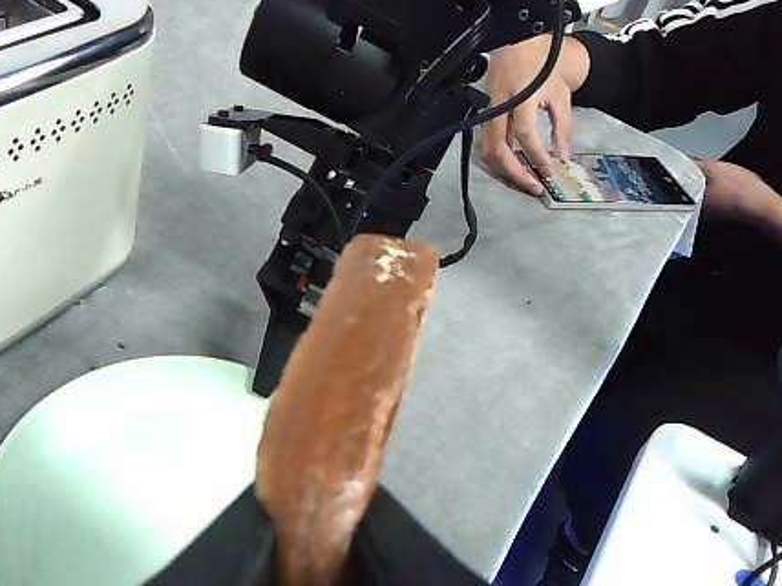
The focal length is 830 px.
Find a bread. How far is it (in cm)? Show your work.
Pixel: (338, 397)
Edges: (256, 483), (368, 505)
Span in pixels = sqrt((368 - 256)^2 + (505 - 483)^2) = 114 px
Real span: about 1.5 cm
Distance = focal length * real span / span in pixels = 830 * 1.5 / 114 = 10.9 cm
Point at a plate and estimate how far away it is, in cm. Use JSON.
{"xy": [130, 459], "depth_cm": 44.7}
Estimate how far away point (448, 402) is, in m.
0.542
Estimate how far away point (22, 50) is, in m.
0.379
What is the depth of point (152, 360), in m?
0.479
